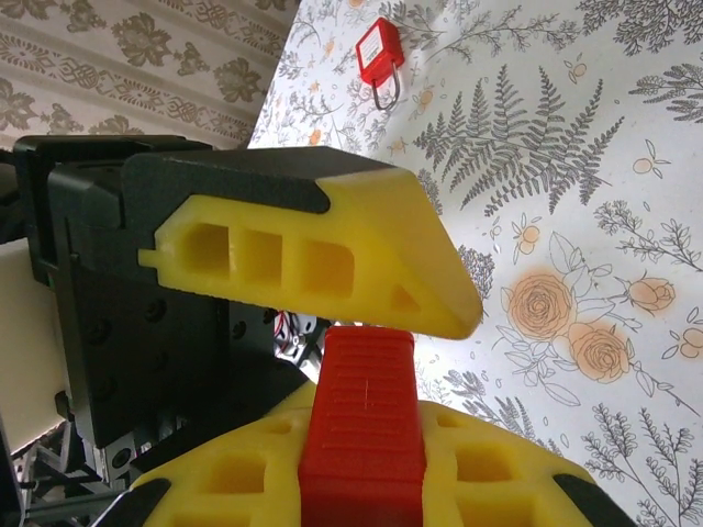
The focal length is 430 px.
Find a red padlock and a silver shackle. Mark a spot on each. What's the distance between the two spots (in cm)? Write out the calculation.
Red padlock: at (379, 51), depth ≈ 37.5 cm
Silver shackle: at (385, 89), depth ≈ 39.3 cm
Offset in the image plane ≈ 2.7 cm
Depth offset = 39.3 − 37.5 = 1.8 cm
Total distance = √(offset in the image plane² + depth offset²) = √(2.7² + 1.8²) = 3.2 cm
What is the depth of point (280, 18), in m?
0.638
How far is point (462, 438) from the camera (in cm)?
7.4
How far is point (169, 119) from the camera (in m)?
0.638
